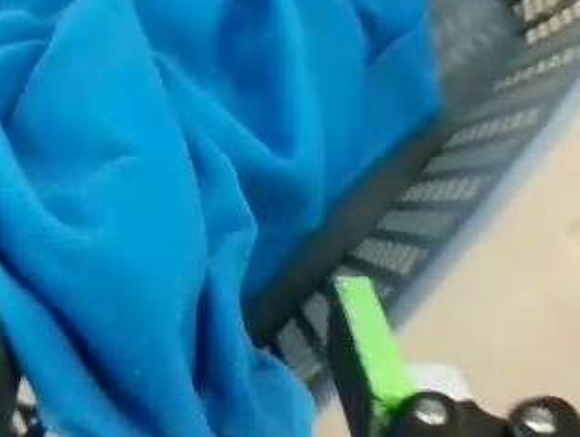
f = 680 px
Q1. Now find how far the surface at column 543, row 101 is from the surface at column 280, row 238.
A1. 11 centimeters.

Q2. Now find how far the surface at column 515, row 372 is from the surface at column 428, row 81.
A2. 16 centimeters.

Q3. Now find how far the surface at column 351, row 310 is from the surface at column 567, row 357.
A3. 26 centimeters.

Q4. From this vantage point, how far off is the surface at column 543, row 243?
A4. 34 centimeters.

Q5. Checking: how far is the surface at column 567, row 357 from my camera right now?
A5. 35 centimeters.

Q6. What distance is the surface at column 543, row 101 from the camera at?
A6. 24 centimeters.

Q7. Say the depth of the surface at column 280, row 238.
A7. 24 centimeters.

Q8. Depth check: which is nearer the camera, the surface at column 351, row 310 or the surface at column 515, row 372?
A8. The surface at column 351, row 310.

